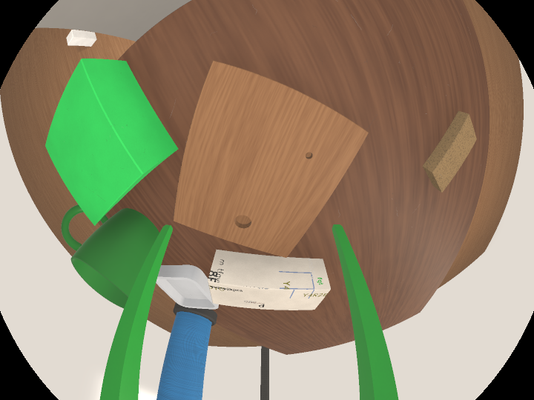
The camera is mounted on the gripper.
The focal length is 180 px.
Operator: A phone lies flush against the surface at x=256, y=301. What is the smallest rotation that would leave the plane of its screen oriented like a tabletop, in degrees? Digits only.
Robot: 0
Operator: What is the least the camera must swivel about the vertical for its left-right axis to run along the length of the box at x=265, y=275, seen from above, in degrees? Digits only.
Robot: 8
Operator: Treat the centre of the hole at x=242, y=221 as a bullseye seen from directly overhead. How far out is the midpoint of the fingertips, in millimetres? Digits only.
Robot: 41
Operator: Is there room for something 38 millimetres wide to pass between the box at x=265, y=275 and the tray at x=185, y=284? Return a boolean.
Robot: False
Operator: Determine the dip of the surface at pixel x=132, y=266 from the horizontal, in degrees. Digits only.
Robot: 87
